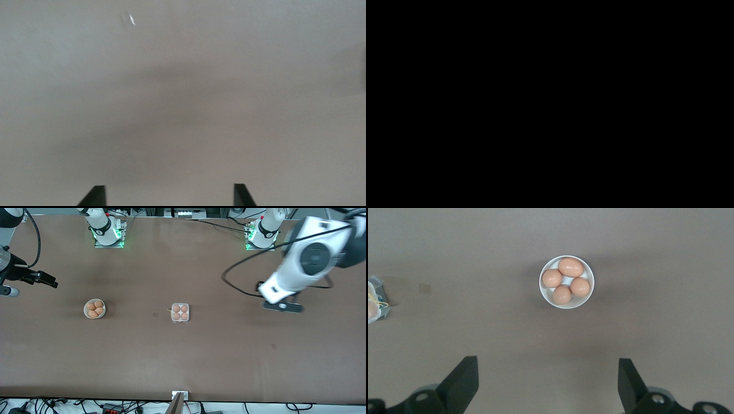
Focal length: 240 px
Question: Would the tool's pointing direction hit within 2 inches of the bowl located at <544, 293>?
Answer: yes

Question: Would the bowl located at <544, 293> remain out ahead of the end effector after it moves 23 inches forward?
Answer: no

